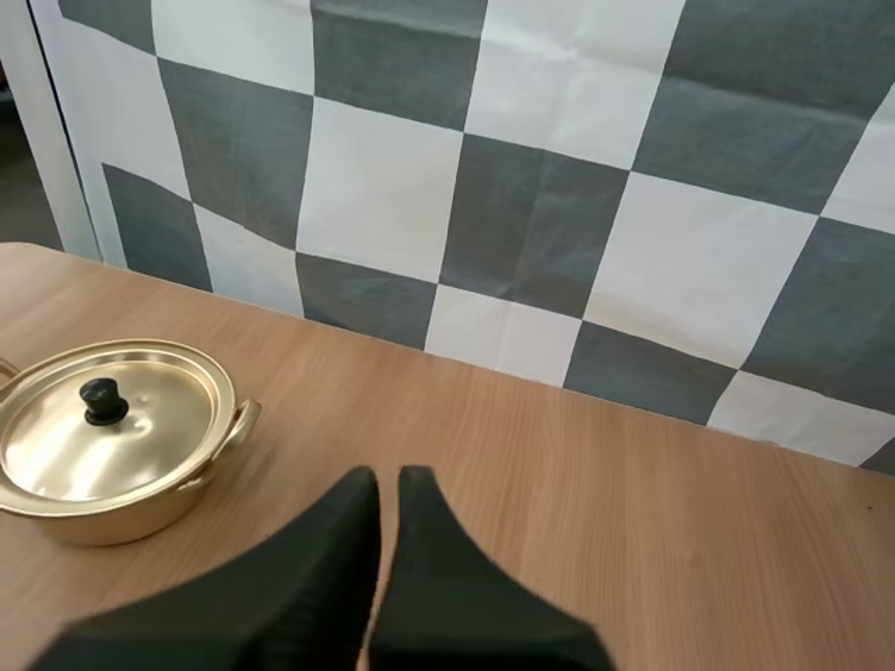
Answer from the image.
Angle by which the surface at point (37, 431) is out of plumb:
84°
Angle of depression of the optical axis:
38°
